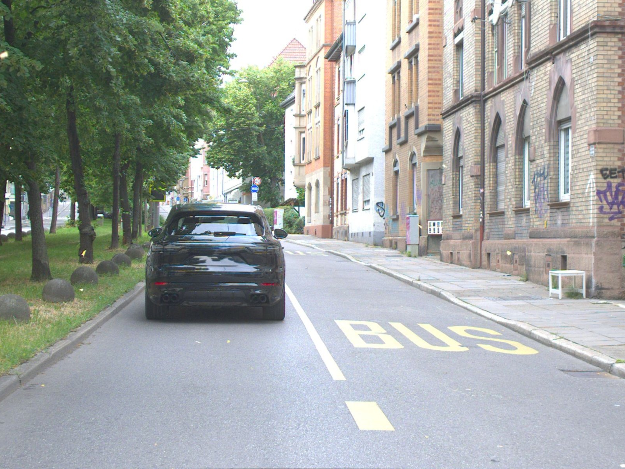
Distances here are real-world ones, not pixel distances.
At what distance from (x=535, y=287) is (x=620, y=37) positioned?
540 cm

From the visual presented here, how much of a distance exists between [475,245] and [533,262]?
20.6 ft

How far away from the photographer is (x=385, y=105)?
57.6m

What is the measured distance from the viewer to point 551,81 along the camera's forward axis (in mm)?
28706

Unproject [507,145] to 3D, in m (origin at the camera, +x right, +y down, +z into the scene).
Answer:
(5.09, -2.32, 35.03)

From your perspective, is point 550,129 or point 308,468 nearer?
point 308,468

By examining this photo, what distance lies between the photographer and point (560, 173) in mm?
27756

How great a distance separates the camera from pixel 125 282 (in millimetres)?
25031

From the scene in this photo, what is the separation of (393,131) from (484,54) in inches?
839

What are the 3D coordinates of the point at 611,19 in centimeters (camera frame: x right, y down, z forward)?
(539, -385, 2424)

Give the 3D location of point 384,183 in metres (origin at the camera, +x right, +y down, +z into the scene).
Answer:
(3.13, -2.21, 57.92)

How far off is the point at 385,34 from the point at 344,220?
2151cm

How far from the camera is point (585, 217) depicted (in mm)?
25821

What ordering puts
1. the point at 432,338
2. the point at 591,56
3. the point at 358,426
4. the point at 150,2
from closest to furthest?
the point at 358,426 < the point at 432,338 < the point at 150,2 < the point at 591,56

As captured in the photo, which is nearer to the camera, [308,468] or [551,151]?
[308,468]

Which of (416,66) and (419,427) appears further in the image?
(416,66)

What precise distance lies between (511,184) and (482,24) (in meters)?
4.75

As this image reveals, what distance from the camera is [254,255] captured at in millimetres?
17772

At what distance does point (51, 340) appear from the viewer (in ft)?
46.1

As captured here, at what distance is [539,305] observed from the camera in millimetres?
23158

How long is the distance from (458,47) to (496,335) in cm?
2360

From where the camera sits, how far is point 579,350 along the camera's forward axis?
52.3 ft

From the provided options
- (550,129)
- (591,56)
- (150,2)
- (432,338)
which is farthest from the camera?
(550,129)
